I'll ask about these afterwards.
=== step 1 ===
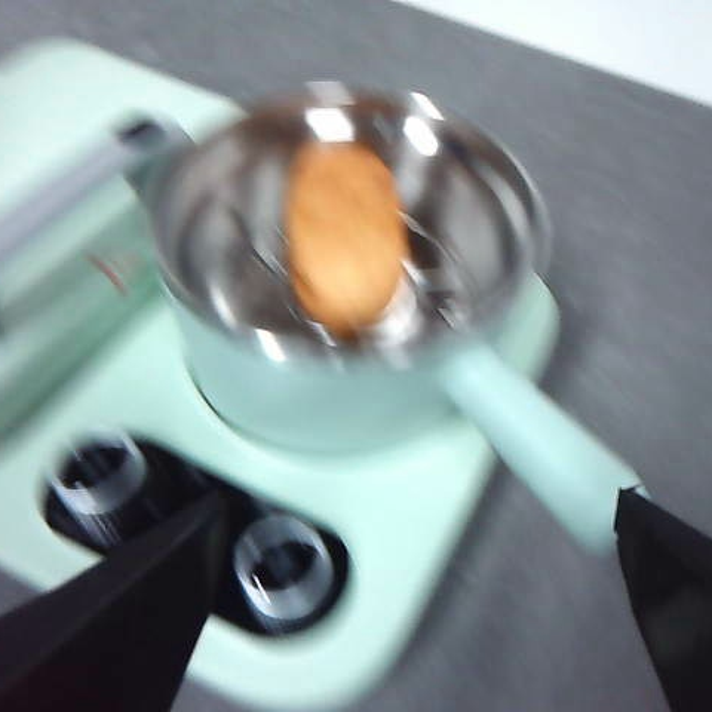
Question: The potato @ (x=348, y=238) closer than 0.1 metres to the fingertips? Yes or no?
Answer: No

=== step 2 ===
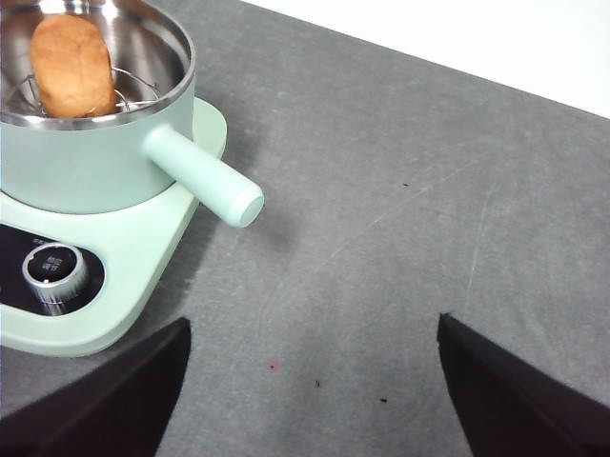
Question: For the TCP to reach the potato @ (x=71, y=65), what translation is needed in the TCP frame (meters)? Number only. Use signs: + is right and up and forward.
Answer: [-0.155, 0.069, 0.193]

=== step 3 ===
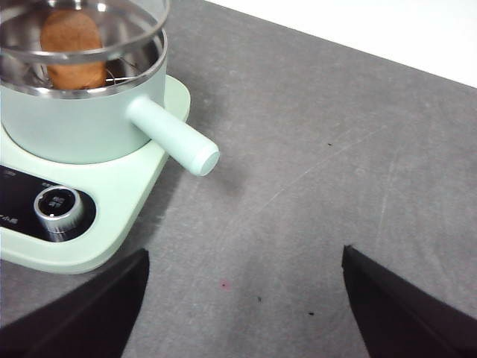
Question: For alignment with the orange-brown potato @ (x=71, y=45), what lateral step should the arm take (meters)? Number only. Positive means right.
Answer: -0.147

